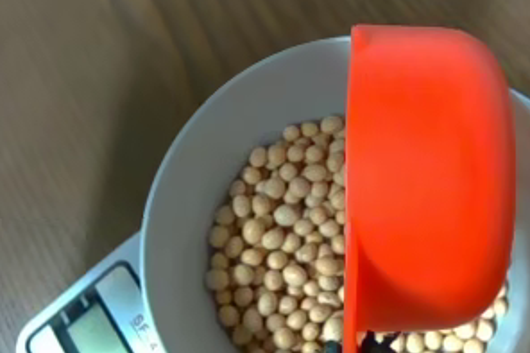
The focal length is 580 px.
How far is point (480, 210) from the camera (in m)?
0.090
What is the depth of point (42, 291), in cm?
25.2
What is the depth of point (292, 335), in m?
0.181
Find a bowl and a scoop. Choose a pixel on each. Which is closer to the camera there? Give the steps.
Bowl: pixel (290, 90), depth: about 18.2 cm
Scoop: pixel (428, 178), depth: about 9.0 cm
Compare the depths: 9.0 < 18.2
Closer: scoop
